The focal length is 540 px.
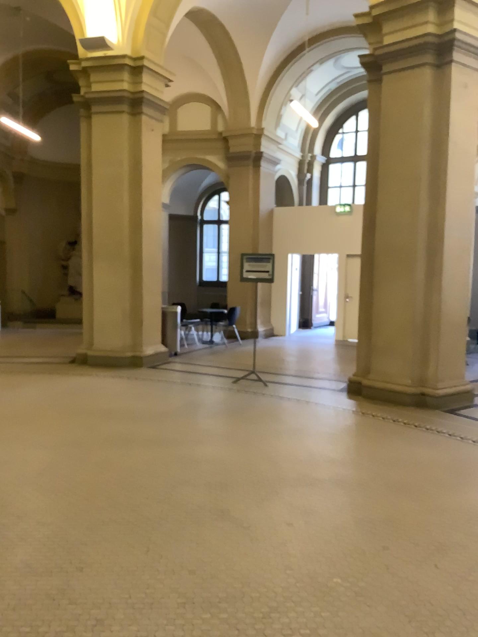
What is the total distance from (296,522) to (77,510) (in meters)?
1.40

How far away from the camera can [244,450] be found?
15.1 ft

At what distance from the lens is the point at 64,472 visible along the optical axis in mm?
4020

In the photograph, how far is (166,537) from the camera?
312cm

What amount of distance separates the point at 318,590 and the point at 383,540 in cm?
68

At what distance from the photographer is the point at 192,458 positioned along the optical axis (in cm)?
439

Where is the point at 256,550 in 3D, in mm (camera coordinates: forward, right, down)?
(3006, 103, 1339)

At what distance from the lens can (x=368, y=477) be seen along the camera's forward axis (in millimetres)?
4078

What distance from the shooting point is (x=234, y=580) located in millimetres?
2721

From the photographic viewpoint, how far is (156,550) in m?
2.98

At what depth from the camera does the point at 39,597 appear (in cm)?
254

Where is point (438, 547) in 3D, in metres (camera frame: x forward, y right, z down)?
(3.08, 1.15, 1.36)

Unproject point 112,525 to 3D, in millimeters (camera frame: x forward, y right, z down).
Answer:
(3248, -764, 1296)

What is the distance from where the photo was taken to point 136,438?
4816mm
